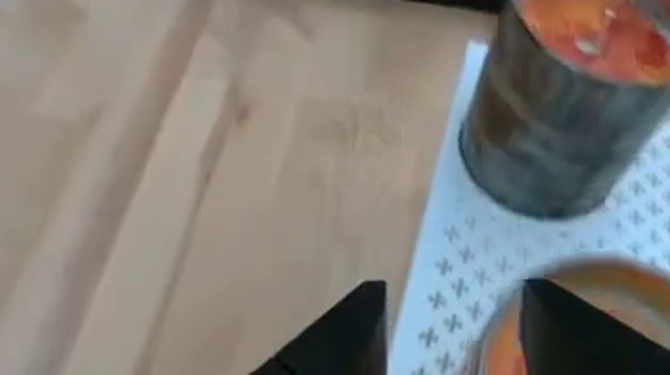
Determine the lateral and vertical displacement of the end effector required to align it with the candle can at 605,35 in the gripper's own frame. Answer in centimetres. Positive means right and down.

+7, -3

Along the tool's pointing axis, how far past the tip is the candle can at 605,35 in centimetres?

15

